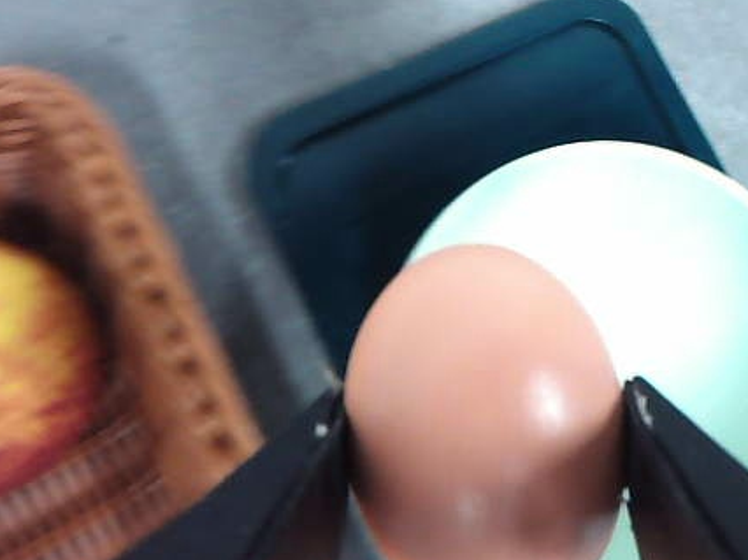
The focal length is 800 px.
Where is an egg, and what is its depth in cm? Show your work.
Location: (481, 390)
Opposite edges: (352, 446), (620, 423)
Size in the image = √((620 - 352)² + (446 - 423)²) = 269 px
Real size ≈ 3.8 cm
Distance = focal length × real size / size in the image = 800 × 3.8 / 269 = 11.3 cm
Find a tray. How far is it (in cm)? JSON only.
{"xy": [353, 171], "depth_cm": 29.5}
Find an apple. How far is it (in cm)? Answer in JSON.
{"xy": [6, 348], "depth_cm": 20.3}
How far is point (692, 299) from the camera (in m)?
0.28
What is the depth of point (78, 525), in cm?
25.3
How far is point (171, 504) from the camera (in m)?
0.26
